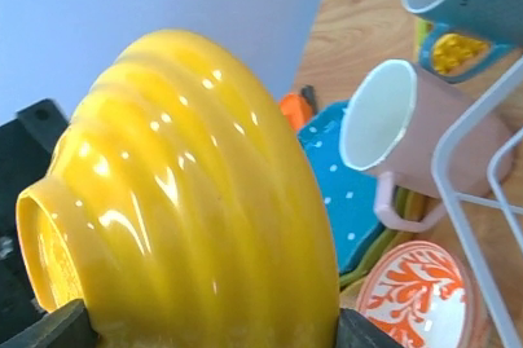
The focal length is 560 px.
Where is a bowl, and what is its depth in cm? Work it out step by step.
Location: (185, 211)
Opposite edges: (94, 330), (302, 151)
Size in pixels = sqrt((302 - 94)**2 + (330 - 151)**2) = 274 px
Real size ~ 6.6 cm
Distance = focal length * real size / size in pixels = 560 * 6.6 / 274 = 13.5 cm
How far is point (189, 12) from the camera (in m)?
0.784
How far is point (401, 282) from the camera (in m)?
0.441
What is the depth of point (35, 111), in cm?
29.3
